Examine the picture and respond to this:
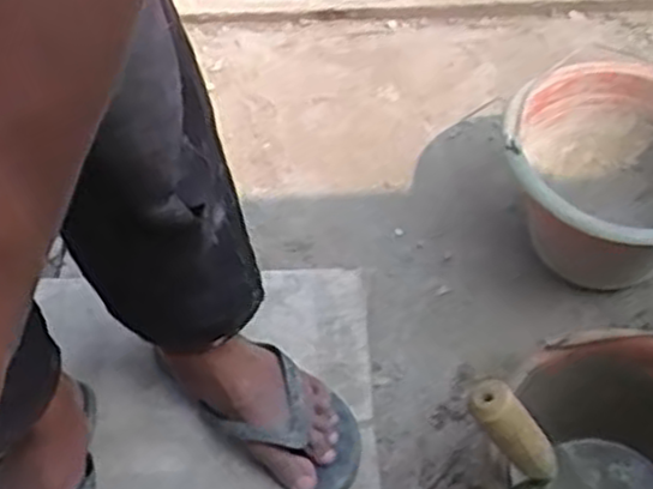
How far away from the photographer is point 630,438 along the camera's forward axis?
0.830m

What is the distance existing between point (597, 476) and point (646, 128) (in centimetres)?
41.5

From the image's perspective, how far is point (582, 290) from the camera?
3.271 ft

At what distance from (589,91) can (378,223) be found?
0.977 ft

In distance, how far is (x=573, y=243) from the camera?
99.8cm

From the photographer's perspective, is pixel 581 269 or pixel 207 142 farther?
pixel 581 269

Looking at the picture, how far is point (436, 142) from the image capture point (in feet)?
3.702

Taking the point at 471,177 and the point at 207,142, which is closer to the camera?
the point at 207,142

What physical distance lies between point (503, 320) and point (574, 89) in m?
0.278

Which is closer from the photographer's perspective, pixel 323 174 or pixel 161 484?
pixel 161 484

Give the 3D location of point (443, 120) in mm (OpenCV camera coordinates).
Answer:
(152, -161, 1138)

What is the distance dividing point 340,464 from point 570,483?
0.222 meters

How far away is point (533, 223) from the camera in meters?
1.046

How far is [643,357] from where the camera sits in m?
0.773

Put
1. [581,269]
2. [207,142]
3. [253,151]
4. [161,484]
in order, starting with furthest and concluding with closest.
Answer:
[253,151] → [581,269] → [161,484] → [207,142]

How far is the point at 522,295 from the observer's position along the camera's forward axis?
100.3 centimetres

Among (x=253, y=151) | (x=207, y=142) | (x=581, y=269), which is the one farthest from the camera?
(x=253, y=151)

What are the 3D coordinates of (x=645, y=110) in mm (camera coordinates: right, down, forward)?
(369, -155, 1013)

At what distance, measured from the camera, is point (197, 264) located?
694 millimetres

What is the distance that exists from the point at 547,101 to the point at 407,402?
0.379 m

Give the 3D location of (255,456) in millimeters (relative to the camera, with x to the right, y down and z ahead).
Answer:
(-70, 209, 866)

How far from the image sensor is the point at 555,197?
0.869 m

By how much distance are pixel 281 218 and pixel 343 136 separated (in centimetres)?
17.9
